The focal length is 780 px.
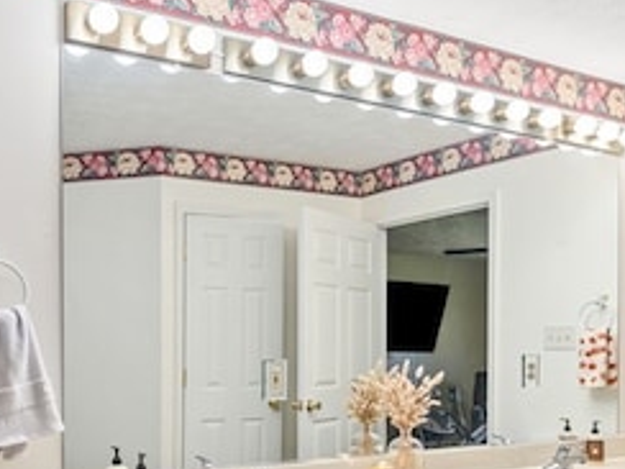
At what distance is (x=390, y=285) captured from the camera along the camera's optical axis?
3031 millimetres

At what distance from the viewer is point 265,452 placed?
8.36 feet

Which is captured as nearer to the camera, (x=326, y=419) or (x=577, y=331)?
(x=326, y=419)

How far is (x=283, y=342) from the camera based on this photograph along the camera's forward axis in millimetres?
2667

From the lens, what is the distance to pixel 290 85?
2.80 metres

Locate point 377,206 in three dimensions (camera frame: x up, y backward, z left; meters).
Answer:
(0.09, -3.03, -0.22)

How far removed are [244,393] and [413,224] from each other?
1.01 metres

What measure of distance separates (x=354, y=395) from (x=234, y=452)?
526 millimetres

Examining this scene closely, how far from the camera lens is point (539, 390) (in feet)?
11.4

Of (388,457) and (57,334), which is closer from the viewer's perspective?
(57,334)

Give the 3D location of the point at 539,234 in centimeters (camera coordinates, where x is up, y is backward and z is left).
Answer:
(-2, -360, -94)

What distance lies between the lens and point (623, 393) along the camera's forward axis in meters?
3.79

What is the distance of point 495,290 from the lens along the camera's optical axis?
134 inches

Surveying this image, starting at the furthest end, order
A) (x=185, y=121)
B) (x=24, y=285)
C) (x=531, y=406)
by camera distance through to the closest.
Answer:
1. (x=531, y=406)
2. (x=185, y=121)
3. (x=24, y=285)

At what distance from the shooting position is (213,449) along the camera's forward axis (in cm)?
244

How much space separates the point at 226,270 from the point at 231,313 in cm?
14

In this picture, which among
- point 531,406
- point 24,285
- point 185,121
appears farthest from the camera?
point 531,406

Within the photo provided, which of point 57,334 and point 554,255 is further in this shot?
point 554,255

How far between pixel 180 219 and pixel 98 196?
11.5 inches

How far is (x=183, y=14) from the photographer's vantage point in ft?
8.42

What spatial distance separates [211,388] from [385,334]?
777 mm

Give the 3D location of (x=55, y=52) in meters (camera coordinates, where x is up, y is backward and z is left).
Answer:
(0.53, -2.30, 0.76)

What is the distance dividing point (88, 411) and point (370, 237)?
4.12ft
